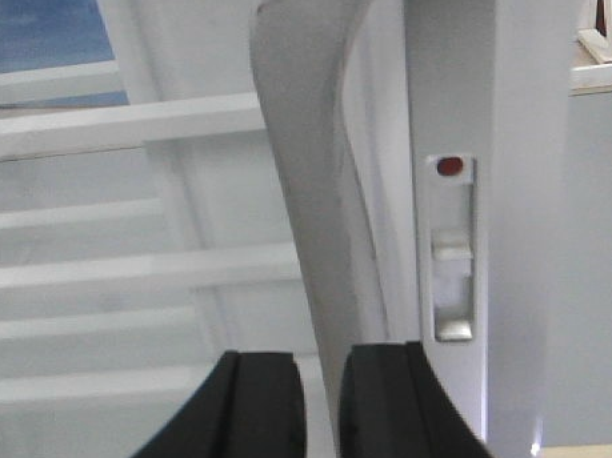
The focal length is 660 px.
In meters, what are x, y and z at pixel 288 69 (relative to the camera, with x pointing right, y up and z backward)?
(-0.006, 0.056, -0.234)

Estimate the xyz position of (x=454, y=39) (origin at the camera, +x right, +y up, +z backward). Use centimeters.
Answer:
(5.1, 6.6, -22.9)

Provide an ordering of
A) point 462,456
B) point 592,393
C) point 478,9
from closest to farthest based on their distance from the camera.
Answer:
point 462,456 → point 478,9 → point 592,393

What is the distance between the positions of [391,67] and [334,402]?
150mm

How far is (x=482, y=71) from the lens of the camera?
0.231 m

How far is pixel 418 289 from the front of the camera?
28.4 cm

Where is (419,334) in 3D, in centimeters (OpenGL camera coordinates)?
(5.0, -4.7, -29.4)

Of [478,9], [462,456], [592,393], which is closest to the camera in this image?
[462,456]

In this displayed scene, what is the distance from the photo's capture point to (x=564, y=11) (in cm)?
22.6

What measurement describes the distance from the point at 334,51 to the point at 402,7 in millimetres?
31

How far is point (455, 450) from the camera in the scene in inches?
3.38

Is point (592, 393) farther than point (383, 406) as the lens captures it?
Yes

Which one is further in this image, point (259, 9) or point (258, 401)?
point (259, 9)

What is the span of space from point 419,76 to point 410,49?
10 mm

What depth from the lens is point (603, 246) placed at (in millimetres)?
1634

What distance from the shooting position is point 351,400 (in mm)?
101

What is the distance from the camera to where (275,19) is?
0.224 meters

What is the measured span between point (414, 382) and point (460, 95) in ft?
0.518

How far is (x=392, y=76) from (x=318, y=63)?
3.0cm

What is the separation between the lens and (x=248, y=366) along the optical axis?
4.18 inches

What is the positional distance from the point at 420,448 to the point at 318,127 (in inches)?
6.82

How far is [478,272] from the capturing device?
0.893ft

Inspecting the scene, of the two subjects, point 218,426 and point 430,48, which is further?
point 430,48
